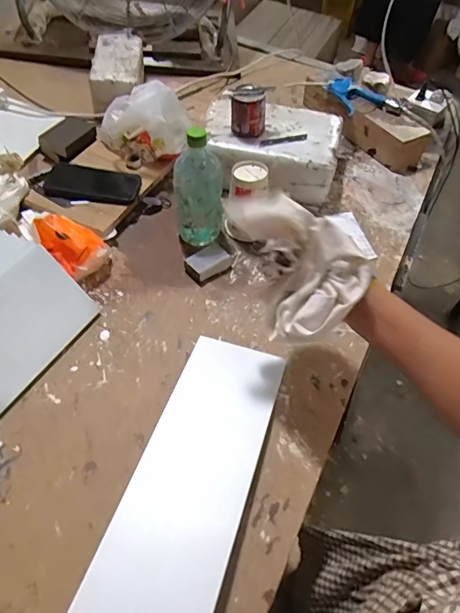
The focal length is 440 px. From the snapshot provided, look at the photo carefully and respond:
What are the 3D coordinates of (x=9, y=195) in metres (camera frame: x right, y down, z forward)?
(-0.399, -0.202, 0.800)

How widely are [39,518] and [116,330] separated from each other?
27.4 cm

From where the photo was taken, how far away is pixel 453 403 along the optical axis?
470mm

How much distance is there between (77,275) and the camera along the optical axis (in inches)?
28.35

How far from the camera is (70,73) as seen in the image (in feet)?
3.724

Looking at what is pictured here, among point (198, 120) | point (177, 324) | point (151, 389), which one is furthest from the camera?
point (198, 120)

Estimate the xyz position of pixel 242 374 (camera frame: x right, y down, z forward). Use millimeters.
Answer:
(18, 97, 623)

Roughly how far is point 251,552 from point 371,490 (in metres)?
0.946

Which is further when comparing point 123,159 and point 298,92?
point 298,92

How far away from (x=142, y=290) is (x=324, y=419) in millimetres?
357

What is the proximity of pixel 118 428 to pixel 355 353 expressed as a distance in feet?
1.172

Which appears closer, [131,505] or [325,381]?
[131,505]

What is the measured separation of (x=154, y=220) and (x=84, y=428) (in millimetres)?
422

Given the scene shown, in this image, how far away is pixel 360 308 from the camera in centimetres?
51.2

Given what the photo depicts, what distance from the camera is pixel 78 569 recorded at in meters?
0.493

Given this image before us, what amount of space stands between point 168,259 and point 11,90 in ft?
1.952

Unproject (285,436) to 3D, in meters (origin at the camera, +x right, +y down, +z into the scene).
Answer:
(0.073, 0.172, 0.585)

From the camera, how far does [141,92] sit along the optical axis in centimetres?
91.0

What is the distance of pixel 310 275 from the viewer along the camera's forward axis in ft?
1.762

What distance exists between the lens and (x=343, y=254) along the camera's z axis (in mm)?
499

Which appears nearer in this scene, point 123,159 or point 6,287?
point 6,287

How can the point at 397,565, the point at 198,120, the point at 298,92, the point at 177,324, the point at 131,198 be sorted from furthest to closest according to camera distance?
the point at 298,92, the point at 198,120, the point at 131,198, the point at 177,324, the point at 397,565

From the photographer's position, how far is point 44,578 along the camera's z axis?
485 mm
